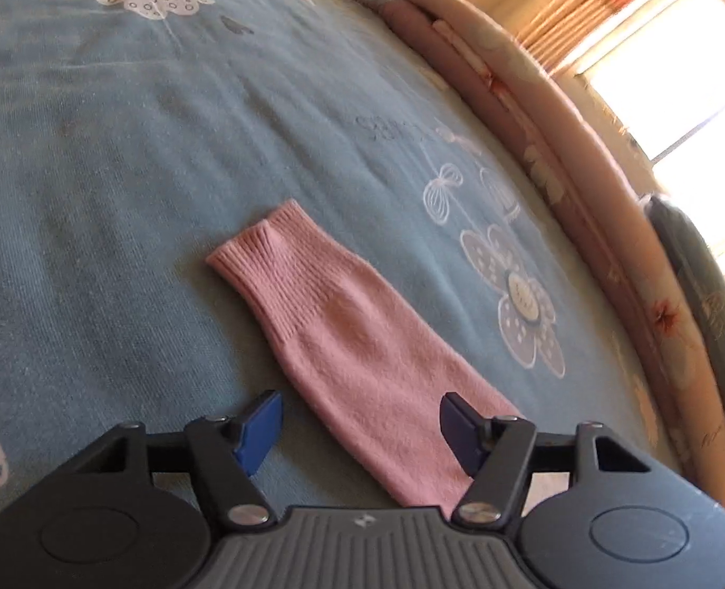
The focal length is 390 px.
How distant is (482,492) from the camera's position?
6.3 centimetres

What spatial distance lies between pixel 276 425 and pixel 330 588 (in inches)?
3.68

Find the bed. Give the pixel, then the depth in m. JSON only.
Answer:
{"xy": [105, 125], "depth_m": 0.158}

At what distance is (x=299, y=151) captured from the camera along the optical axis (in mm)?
250

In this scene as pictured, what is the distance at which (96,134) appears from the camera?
0.501ft

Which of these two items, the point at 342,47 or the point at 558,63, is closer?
the point at 342,47

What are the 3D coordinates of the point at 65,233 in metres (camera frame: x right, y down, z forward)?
(-0.120, -0.026, 0.124)

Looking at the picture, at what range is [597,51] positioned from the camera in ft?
5.578

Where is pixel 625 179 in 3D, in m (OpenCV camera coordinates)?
(0.570, -0.255, 0.687)

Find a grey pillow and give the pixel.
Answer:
(706, 288)

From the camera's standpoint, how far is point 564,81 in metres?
1.851

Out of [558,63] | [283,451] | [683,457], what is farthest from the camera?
[558,63]

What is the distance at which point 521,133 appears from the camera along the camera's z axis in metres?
0.725

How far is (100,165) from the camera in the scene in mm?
148

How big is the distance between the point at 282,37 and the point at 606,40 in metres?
2.360

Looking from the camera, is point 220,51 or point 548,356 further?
point 548,356

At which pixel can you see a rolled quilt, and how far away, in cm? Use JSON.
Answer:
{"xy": [542, 125], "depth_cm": 70.5}

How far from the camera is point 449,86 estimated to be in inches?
29.95

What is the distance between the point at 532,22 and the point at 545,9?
13.0cm

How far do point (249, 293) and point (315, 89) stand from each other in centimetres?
24.0
